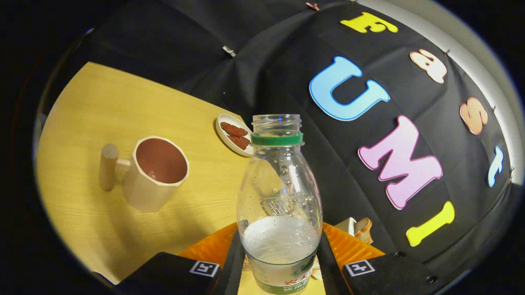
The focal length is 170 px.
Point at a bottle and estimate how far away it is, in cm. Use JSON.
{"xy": [280, 212], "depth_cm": 9.5}
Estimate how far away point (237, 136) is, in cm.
67.9
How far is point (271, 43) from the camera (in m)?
0.877
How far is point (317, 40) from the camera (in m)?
0.745
